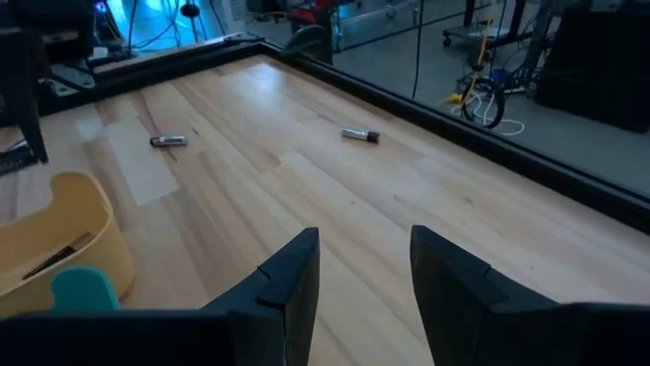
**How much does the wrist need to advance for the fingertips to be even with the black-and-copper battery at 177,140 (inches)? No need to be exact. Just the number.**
11

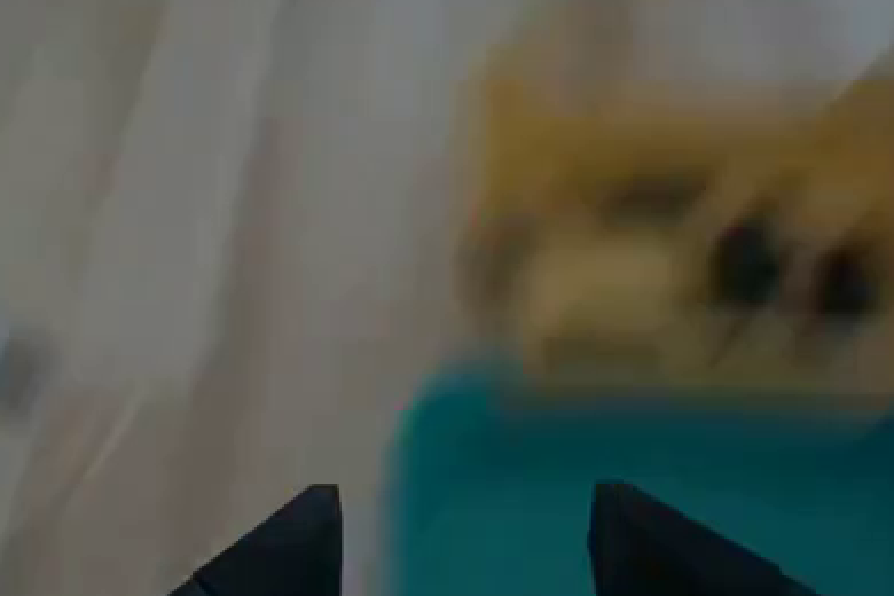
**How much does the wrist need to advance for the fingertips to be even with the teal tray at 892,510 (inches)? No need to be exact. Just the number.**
3

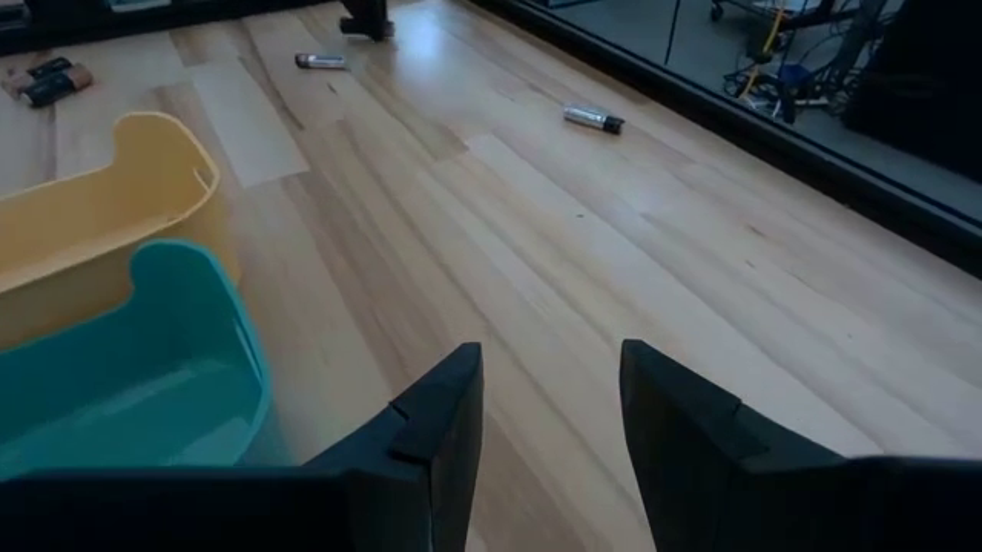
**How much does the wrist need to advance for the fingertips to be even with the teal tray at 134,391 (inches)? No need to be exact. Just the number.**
3

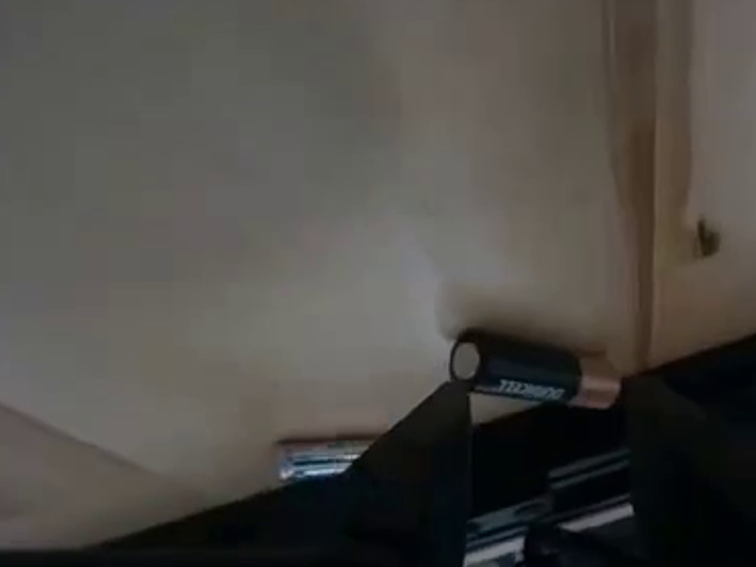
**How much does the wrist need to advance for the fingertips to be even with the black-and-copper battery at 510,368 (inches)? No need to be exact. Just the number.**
2

